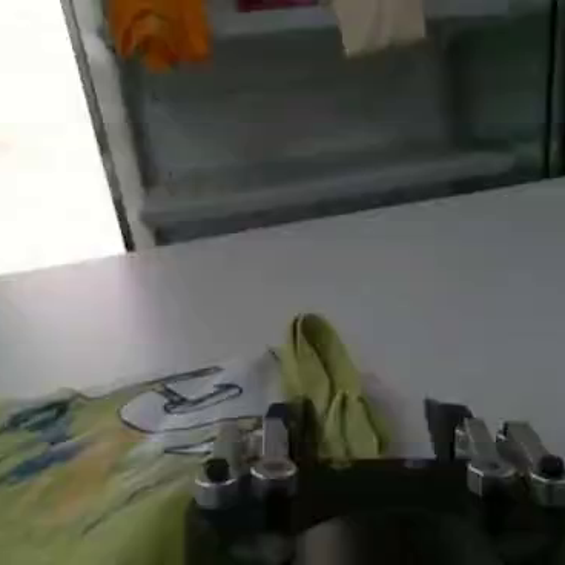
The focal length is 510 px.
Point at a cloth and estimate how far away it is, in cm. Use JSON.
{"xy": [160, 29], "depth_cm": 96.7}
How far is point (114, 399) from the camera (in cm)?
29.1
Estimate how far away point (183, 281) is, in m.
0.483
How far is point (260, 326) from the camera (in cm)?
37.6
